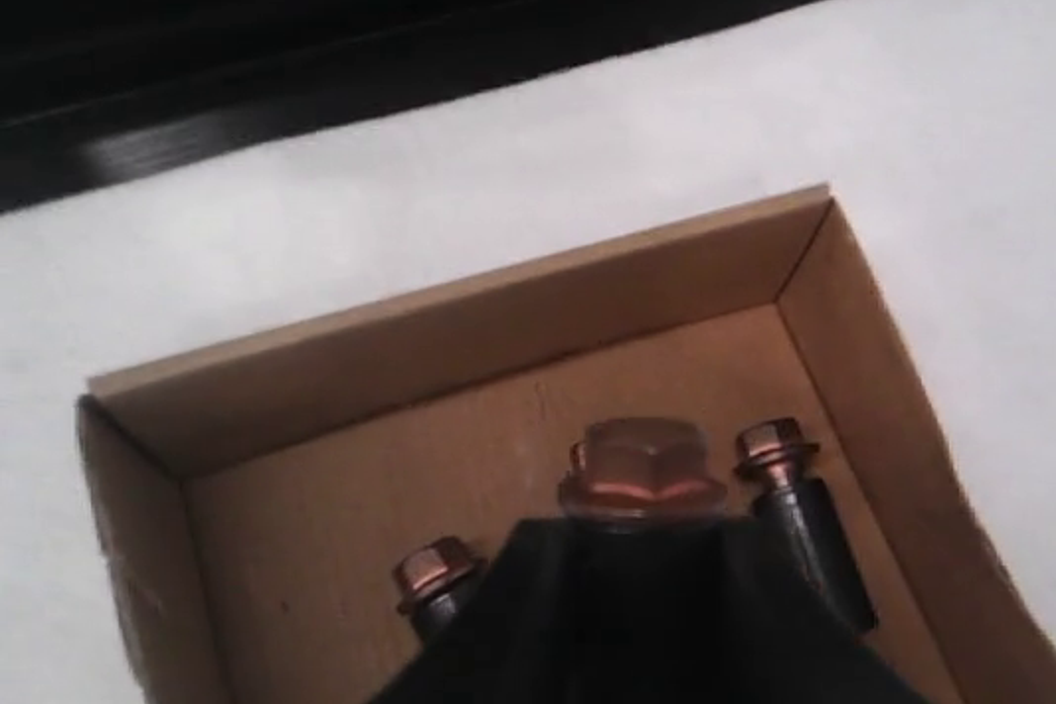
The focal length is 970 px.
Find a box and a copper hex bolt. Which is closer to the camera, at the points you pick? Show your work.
Box: pixel (265, 469), depth ≈ 27.2 cm
Copper hex bolt: pixel (639, 469), depth ≈ 11.0 cm
Depths: 11.0 < 27.2
Closer to the camera: copper hex bolt
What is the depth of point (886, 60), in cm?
36.8
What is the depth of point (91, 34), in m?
0.302
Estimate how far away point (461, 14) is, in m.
0.342
